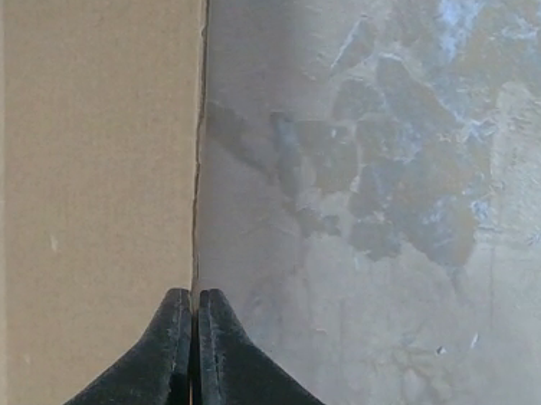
Input: How far into the scene is the spot at (144, 286), counting from the camera?
Output: 0.189 m
Input: Give the 3D distance separating the spot at (304, 138) and the spot at (30, 371).
Output: 0.135 m
Input: Report the depth value at the spot at (478, 61).
Output: 0.232 m
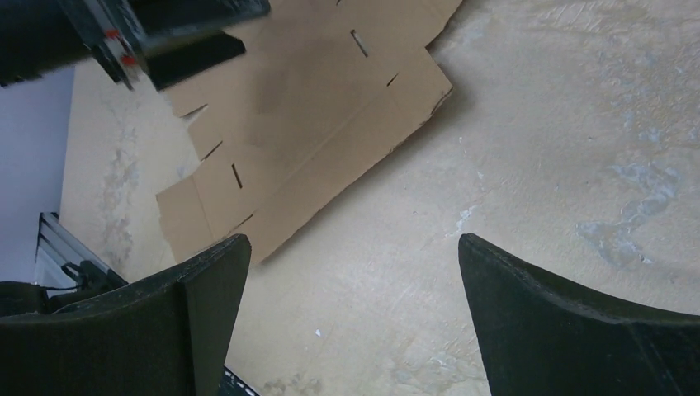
Input: How far into the scene is the spot at (133, 277), counting from the camera?
Output: 0.483 m
Input: Give the 3D distance separating the spot at (583, 319) and the spot at (588, 264).
Output: 0.162 m
Input: Report the depth value at the spot at (453, 141).
Output: 0.244 m
